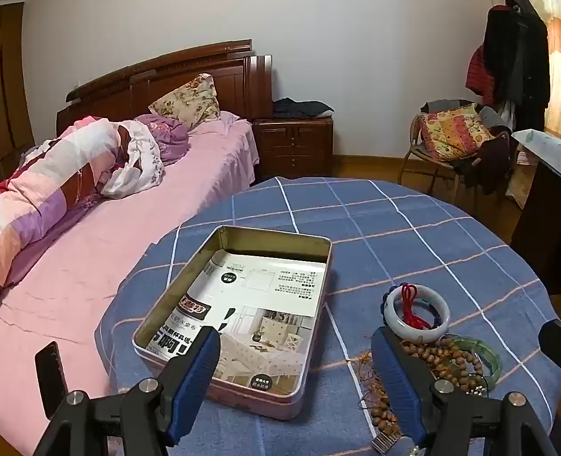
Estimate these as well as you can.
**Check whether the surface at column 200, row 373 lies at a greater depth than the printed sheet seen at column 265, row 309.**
no

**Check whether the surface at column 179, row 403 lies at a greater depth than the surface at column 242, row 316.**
no

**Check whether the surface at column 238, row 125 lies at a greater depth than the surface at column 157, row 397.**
yes

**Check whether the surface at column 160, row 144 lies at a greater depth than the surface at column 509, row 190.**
no

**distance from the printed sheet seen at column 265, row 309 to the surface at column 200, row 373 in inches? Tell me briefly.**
It comes to 8.3 inches.

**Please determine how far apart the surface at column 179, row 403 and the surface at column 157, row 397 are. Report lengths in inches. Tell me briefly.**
The distance is about 0.3 inches.

